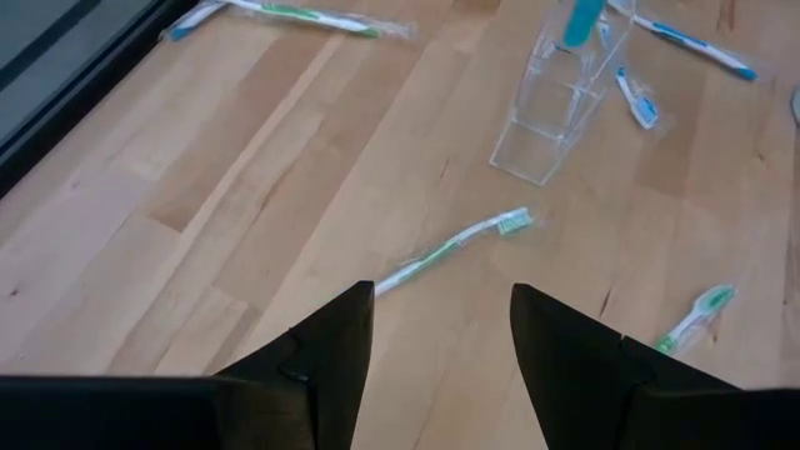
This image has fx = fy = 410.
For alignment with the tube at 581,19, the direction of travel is right.
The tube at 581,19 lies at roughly 30.9 centimeters from the camera.
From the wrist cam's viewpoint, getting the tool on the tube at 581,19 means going up.
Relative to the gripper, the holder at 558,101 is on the right.
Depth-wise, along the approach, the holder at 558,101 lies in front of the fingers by 32.4 centimeters.
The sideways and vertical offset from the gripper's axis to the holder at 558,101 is 14.2 centimeters to the right and 3.7 centimeters up.
